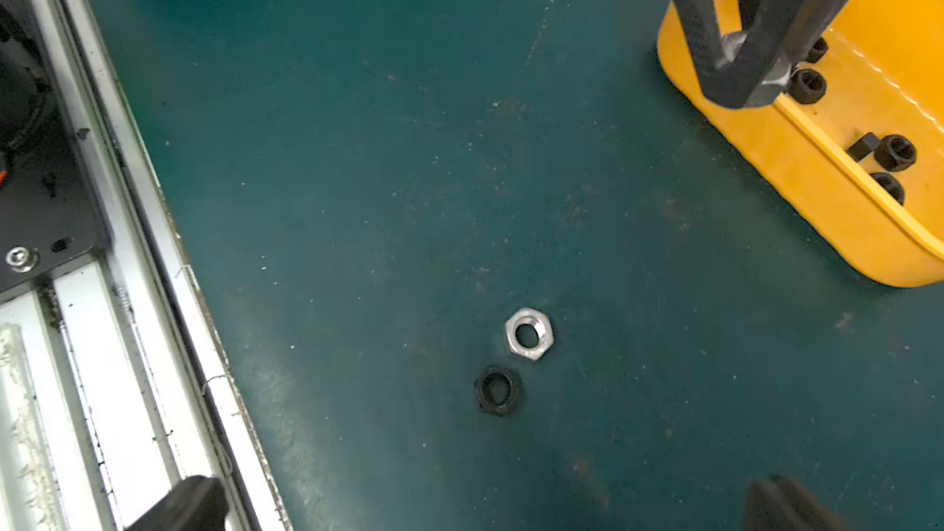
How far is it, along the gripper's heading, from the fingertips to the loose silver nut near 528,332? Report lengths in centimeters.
17.6 cm
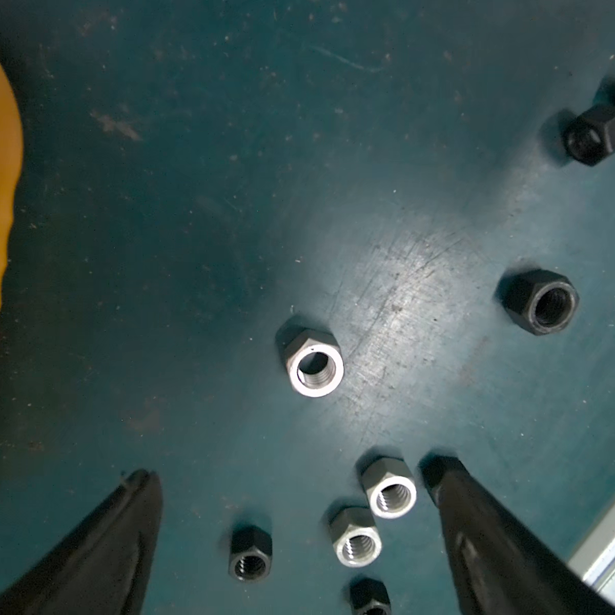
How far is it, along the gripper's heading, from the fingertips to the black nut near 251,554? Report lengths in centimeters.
3.4 cm
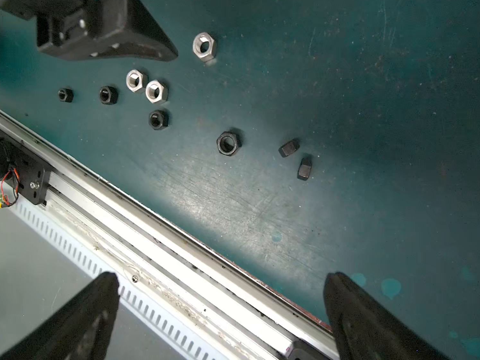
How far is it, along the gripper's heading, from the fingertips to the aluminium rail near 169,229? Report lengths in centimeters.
15.3 cm
